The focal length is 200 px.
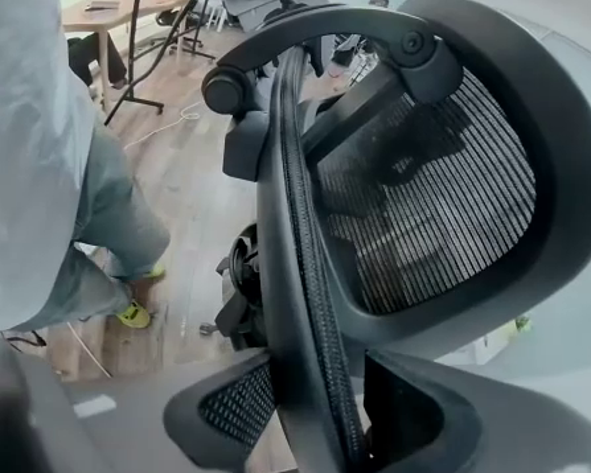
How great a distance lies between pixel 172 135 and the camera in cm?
127.8

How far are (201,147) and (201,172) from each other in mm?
237

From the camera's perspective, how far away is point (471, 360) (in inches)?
20.84

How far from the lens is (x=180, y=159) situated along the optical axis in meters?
1.222

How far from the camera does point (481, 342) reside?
0.549 metres

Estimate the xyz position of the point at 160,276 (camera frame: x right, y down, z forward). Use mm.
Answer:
(-664, 183, 895)

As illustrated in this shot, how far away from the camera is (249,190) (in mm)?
1345

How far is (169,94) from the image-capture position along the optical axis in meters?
1.455

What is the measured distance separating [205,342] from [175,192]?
84.4 centimetres

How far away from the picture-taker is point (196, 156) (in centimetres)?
128.1

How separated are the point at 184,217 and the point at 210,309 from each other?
0.526m

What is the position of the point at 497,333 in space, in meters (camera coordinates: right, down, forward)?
(1.002, 0.476, 0.629)

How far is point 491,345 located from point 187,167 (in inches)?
76.34

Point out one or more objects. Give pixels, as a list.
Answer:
- backrest [435,197]

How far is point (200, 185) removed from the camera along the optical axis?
1.201 meters
